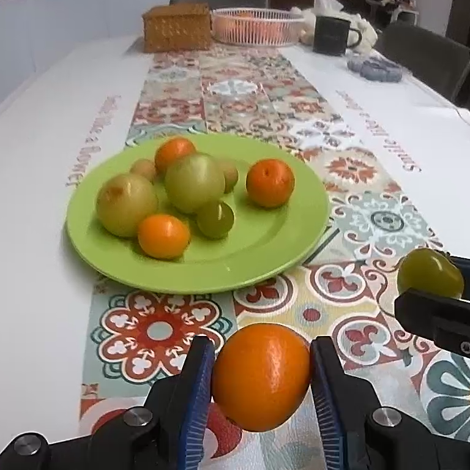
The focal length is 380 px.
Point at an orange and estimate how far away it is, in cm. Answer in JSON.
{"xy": [260, 375], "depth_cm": 10.4}
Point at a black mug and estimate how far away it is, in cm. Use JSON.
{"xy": [331, 32], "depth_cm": 78.6}
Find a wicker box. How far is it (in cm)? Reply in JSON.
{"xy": [179, 27], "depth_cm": 74.2}
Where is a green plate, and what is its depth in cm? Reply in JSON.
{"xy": [264, 242], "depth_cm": 28.5}
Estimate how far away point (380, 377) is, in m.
0.214
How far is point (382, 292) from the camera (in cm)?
26.7
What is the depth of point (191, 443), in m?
0.079
